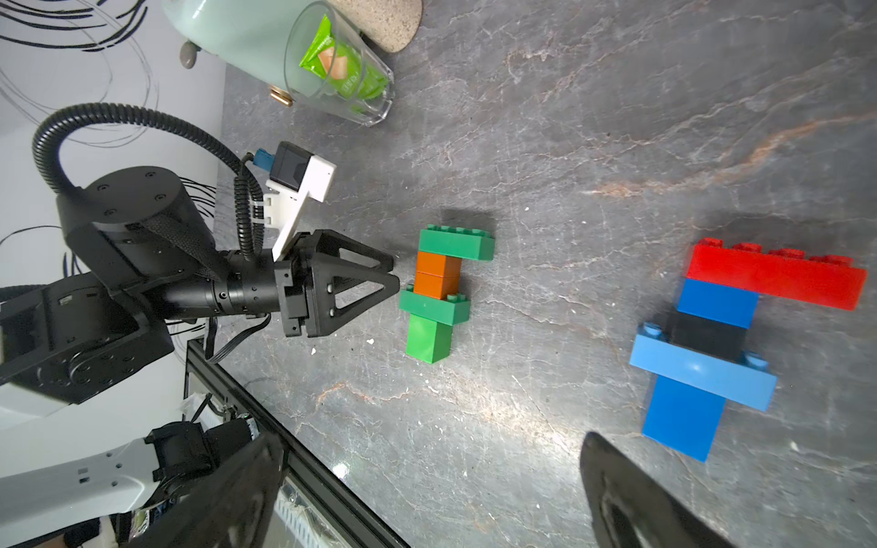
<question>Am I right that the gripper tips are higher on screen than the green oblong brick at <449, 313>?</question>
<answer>No.</answer>
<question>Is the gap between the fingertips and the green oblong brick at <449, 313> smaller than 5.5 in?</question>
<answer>No.</answer>
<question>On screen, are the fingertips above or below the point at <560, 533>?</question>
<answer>Above.</answer>
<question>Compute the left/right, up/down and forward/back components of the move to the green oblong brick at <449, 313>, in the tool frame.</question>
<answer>Right: 0.6 in; down: 2.5 in; forward: 6.6 in.</answer>
